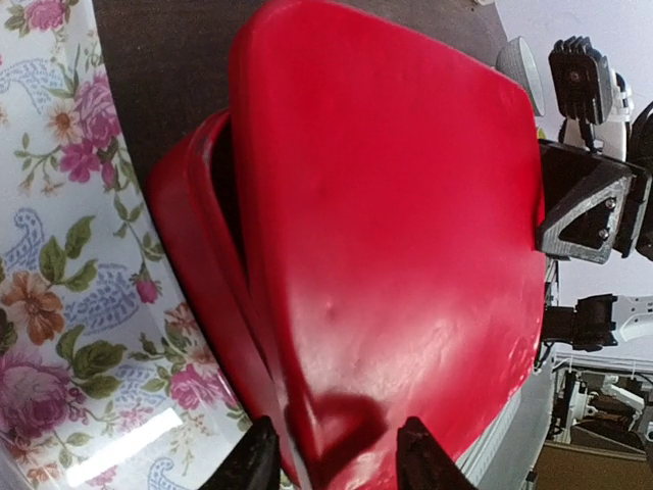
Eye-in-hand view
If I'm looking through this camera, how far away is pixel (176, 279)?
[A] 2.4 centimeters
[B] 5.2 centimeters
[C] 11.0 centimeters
C
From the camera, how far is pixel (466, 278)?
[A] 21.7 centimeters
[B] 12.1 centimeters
B
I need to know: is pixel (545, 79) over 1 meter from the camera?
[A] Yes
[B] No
B
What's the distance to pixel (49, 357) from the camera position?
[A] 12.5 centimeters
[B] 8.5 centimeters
B
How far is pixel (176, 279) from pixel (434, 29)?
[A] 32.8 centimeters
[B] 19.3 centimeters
A
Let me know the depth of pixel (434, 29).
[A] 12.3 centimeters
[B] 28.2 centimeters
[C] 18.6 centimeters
B
